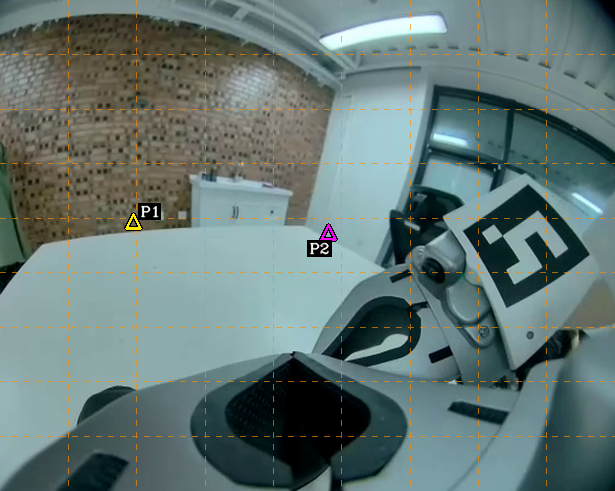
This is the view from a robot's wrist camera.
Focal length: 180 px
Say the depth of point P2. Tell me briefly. It's about 8.5 feet away.
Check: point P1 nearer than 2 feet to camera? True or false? False
